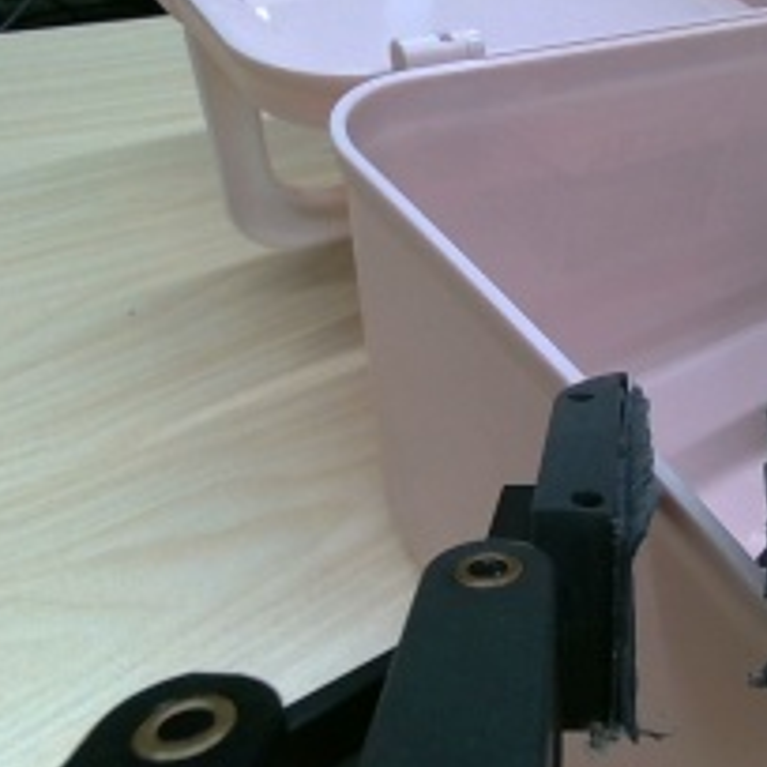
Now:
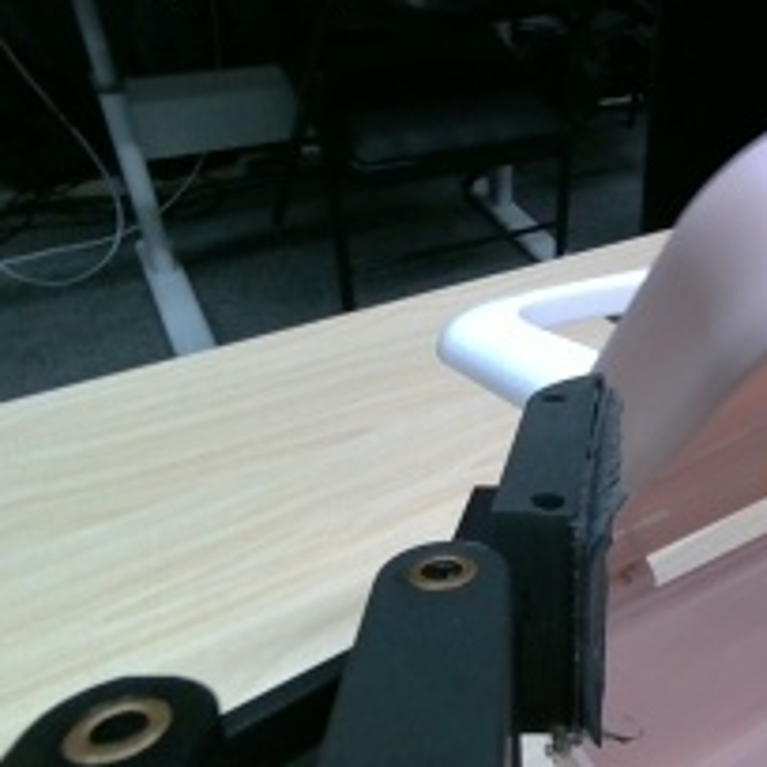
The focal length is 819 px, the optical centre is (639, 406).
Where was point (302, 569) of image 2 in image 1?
[108, 232]
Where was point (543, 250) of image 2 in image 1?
hidden
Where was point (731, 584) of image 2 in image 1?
[587, 109]
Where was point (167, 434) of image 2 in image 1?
out of view
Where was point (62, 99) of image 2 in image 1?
out of view
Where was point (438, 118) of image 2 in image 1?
out of view
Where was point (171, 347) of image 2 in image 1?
hidden
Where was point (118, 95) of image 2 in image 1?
out of view
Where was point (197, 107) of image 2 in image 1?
out of view
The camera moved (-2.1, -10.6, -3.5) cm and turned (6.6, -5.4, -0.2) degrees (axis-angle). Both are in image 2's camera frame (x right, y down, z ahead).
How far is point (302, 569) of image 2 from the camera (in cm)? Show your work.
Match in image 1: (108, 232)
Lens distortion: small
Corrected for the turn = (108, 232) rotated by (-6.6, 5.4, 0.2) degrees = (220, 334)
Parallax in y = 334 - 569 = -235 px
Pixels from centre = 334 - 406 = -72 px
Depth = (focal length · move down - pixels from centre · move ahead) / parallax = (819 · (-10.6) - (-72) · (-3.5)) / (-235) = (-8681.4 - 252) / (-235) = -8933.4 / (-235) = 38.0 cm
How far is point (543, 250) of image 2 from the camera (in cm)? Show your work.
Match in image 1: hidden, so can't triangulate
Depth ≈ 187.2 cm
